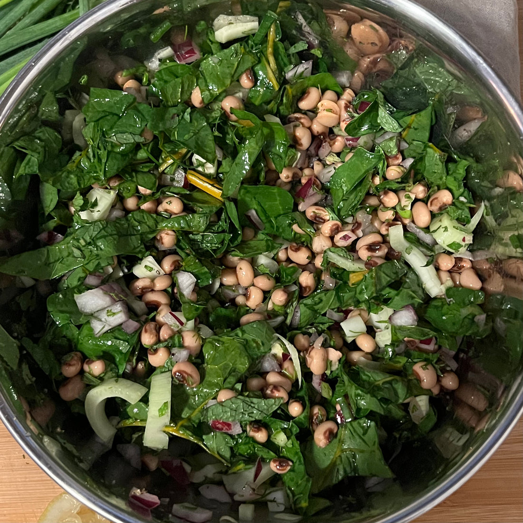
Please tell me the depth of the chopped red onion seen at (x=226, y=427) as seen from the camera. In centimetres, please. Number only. 31.4
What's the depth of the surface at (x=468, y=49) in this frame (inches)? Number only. 11.4
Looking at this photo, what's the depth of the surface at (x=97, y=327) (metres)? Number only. 0.319
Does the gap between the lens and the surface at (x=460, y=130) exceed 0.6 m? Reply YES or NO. NO
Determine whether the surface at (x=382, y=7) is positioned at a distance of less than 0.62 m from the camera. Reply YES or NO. YES
